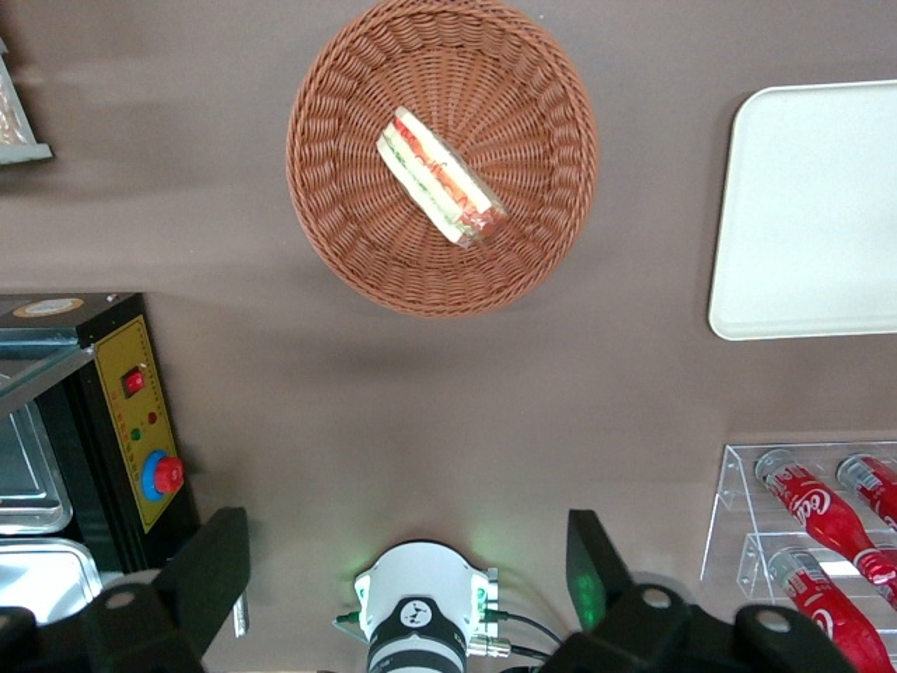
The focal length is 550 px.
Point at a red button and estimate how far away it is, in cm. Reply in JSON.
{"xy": [133, 382], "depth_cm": 58.8}
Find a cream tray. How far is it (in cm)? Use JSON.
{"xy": [813, 211], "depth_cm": 57.5}
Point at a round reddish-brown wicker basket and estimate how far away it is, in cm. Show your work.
Position in the image: (351, 226)
Endpoints: (286, 158), (597, 158)
Size in pixels = 597 - 286 = 311 px
Real size ~ 29.0 cm
Distance = focal length * real size / size in pixels = 550 * 29.0 / 311 = 51.3 cm
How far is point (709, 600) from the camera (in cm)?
78.7
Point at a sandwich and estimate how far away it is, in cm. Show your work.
Position in the image: (437, 177)
Endpoints: (413, 198), (459, 157)
Size in pixels = sqrt((459 - 413)**2 + (198 - 157)**2) = 62 px
Real size ~ 5.3 cm
Distance = focal length * real size / size in pixels = 550 * 5.3 / 62 = 47.0 cm
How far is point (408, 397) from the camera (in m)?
0.663
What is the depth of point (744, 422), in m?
0.675
